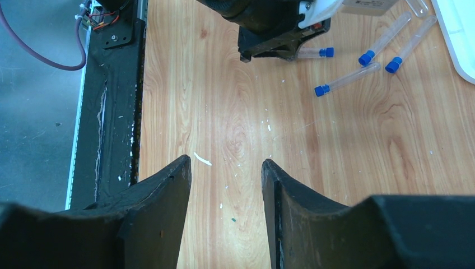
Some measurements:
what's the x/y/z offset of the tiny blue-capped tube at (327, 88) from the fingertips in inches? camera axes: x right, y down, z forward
(5.0, -3.0, 6.4)
